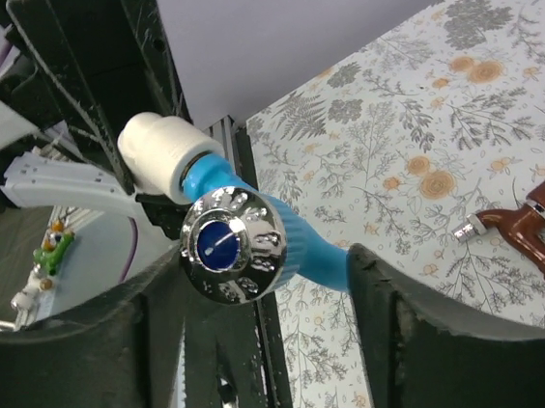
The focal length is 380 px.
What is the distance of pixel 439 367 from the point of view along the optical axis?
62 millimetres

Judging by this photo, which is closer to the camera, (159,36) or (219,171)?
(219,171)

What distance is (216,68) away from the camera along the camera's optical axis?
72.8 centimetres

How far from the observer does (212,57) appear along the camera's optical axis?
28.00 inches

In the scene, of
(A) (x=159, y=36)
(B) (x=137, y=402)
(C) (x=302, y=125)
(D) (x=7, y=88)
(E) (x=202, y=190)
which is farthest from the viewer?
(C) (x=302, y=125)

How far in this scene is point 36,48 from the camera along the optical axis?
21.2cm

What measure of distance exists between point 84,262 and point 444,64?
2.474 ft

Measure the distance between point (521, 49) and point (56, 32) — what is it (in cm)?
52.4

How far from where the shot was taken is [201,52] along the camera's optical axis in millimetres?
701

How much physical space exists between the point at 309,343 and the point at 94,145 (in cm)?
30.1

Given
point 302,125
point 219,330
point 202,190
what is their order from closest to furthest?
point 202,190, point 219,330, point 302,125

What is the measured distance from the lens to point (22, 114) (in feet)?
1.17

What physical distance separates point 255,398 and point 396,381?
0.38 meters

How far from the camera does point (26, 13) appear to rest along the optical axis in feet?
0.68

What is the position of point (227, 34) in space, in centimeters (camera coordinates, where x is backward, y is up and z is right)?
(-68.5, 30.7, -8.1)

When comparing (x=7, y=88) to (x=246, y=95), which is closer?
(x=7, y=88)

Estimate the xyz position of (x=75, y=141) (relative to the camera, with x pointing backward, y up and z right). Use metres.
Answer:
(-0.254, 0.042, -0.132)

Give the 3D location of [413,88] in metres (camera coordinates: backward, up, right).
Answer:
(-0.547, 0.168, 0.204)

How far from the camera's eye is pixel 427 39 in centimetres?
59.0

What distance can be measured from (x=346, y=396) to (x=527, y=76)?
426mm

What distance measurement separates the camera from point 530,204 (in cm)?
34.2

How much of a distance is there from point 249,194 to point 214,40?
2.111ft

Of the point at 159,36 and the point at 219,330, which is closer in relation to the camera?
the point at 159,36
